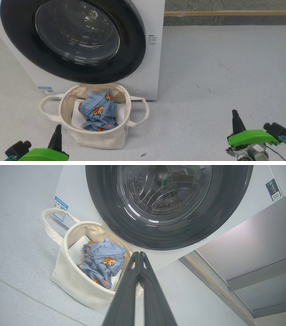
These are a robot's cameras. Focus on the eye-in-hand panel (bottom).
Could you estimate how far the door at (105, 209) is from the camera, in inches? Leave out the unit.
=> 16.7
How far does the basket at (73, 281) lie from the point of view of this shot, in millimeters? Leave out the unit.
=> 348
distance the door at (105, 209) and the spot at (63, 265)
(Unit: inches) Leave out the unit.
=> 9.4
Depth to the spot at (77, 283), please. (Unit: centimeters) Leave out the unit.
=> 34.5
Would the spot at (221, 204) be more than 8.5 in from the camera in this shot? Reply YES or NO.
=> YES
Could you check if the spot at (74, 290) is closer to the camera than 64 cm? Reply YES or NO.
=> YES
